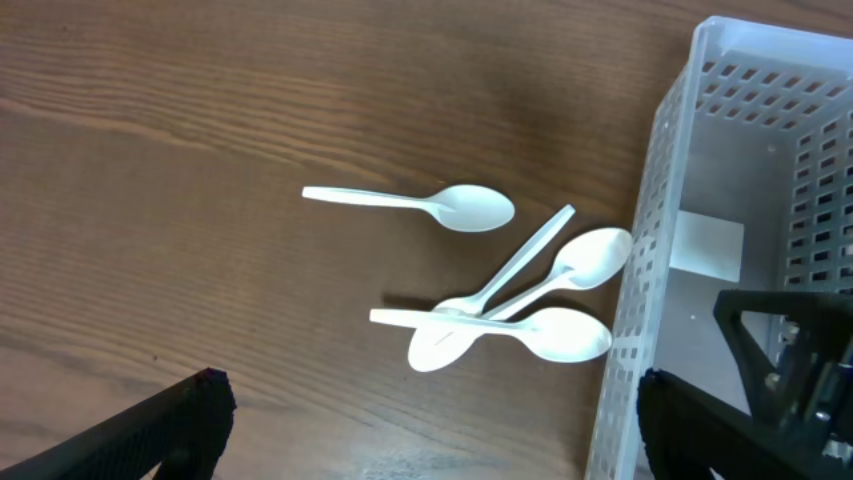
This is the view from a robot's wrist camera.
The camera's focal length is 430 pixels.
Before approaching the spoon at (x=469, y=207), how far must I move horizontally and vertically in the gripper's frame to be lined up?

Right 0.031 metres, down 0.051 metres.

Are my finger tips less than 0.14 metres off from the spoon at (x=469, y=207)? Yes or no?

No.

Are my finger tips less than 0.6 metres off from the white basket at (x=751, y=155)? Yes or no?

Yes.

